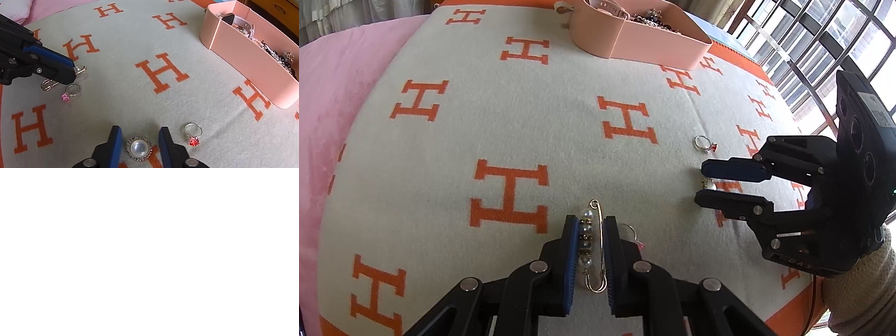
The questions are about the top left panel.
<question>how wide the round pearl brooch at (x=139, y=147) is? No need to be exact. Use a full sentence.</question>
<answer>Side to side, the width of the round pearl brooch at (x=139, y=147) is about 2 cm.</answer>
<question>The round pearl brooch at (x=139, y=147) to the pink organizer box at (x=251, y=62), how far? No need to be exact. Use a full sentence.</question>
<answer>The vector from the round pearl brooch at (x=139, y=147) to the pink organizer box at (x=251, y=62) has a length of 16 cm.</answer>
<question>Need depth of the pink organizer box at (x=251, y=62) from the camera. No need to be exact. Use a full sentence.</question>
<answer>The distance from the camera to the pink organizer box at (x=251, y=62) is 16 cm.</answer>
